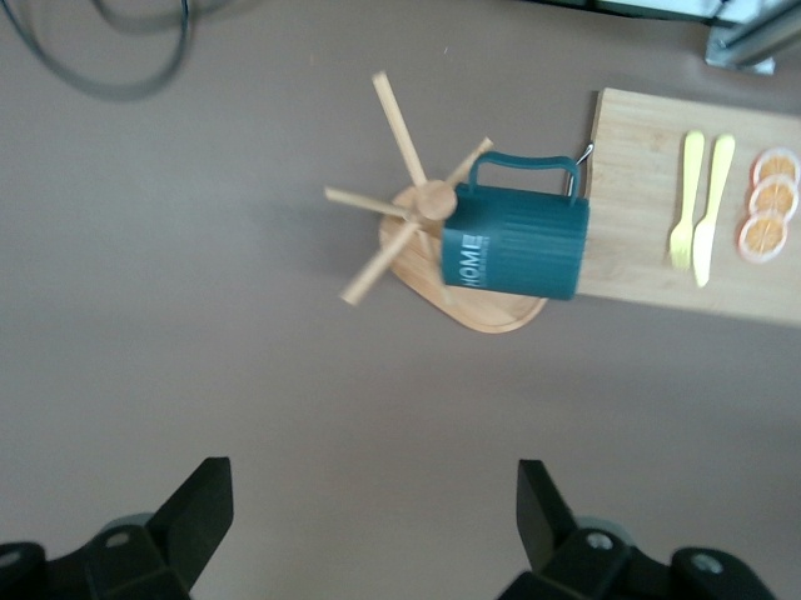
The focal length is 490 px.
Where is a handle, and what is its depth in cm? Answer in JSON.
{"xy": [724, 146], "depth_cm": 55.6}
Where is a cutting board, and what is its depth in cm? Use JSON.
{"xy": [638, 130], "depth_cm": 55.8}
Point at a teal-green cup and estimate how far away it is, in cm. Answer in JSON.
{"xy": [510, 240], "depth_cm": 32.5}
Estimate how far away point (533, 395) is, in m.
0.609
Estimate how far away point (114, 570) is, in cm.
9.4
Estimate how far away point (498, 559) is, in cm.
63.3
